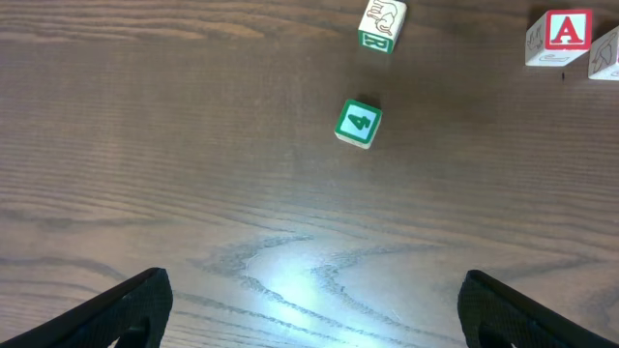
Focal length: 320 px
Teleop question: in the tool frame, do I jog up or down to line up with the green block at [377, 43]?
You'd move up.
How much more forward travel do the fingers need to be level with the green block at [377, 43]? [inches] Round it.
Still 8 in.
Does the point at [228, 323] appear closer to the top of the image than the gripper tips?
No.
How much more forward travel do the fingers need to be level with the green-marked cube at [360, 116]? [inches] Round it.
Still 7 in.
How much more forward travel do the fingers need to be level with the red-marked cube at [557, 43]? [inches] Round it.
Still 7 in.
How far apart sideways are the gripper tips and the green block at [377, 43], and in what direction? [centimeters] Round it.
Looks like 6 cm to the right.
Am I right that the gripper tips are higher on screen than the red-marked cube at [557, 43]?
No.
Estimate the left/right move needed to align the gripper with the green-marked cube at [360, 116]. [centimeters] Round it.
4 cm to the right or so.
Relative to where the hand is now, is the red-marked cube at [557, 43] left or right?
right
